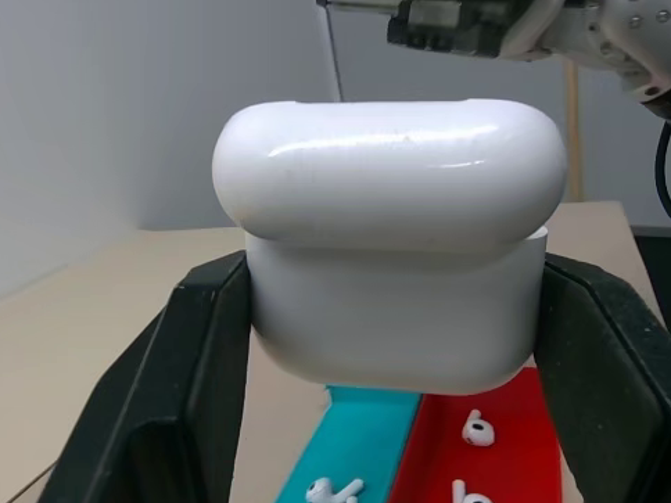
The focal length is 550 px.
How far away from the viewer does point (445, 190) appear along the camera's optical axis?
0.07m

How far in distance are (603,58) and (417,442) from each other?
214 mm

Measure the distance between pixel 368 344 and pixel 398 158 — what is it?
0.114ft

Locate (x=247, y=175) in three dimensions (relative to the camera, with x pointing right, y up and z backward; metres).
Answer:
(-0.012, 0.011, -0.076)

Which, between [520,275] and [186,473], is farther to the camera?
[520,275]

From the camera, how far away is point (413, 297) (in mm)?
88

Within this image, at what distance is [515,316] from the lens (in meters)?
0.09

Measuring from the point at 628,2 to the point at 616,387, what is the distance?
240 millimetres

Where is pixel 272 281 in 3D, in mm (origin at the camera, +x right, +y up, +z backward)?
(-10, -5, -91)

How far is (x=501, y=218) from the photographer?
74 millimetres

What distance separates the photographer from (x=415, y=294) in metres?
0.09

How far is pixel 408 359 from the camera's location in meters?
0.09

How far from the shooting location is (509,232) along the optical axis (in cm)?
7.5

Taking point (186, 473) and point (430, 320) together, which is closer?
point (186, 473)

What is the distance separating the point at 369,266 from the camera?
0.09 m

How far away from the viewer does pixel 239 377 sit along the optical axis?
0.09 metres

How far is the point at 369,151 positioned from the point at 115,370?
4.2 cm

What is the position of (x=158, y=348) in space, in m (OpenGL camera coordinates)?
(-0.022, -0.012, -0.070)

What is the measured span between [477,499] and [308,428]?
0.416 feet
